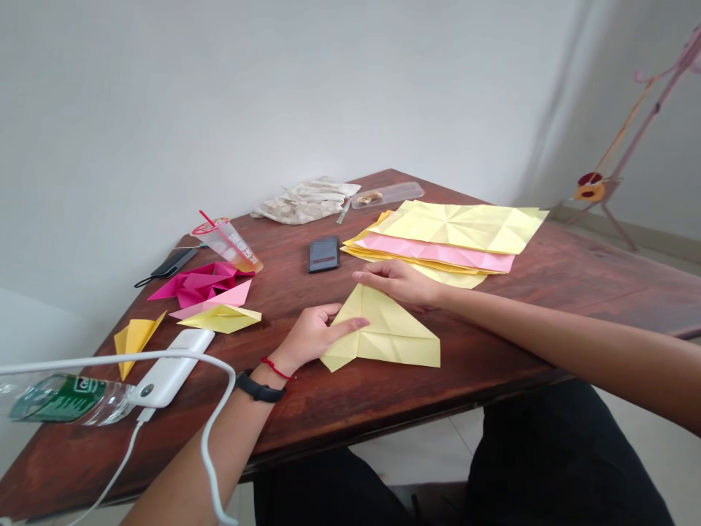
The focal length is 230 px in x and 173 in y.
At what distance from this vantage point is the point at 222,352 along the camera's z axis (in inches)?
14.86

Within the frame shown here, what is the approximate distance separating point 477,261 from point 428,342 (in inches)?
8.19

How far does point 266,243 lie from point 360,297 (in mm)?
460

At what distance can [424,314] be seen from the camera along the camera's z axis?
35.5 cm

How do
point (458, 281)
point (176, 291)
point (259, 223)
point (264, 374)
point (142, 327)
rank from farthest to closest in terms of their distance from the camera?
point (259, 223)
point (176, 291)
point (142, 327)
point (458, 281)
point (264, 374)

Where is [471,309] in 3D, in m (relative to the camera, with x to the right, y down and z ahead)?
(0.141, 0.072, 0.280)

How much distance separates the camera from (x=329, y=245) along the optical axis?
0.54 m

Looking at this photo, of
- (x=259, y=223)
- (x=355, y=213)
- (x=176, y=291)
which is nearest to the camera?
(x=176, y=291)

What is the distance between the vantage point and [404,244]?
18.94 inches

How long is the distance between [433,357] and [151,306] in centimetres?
64.4

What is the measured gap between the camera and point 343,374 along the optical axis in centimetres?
30.9

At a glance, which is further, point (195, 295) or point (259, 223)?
point (259, 223)

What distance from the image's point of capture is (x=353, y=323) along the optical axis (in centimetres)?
30.8

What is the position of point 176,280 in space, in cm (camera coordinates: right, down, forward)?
(-44.4, 5.8, 54.9)

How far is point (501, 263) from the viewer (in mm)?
397

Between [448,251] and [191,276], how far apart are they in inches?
22.42

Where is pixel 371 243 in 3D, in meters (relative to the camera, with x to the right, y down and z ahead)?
(0.044, -0.060, 0.514)

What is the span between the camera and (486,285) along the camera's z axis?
1.214 feet

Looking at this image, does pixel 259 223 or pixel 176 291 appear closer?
pixel 176 291

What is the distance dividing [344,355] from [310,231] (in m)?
0.47

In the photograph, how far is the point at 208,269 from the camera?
56.7cm

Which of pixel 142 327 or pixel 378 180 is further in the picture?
pixel 378 180

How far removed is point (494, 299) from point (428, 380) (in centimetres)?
15.2
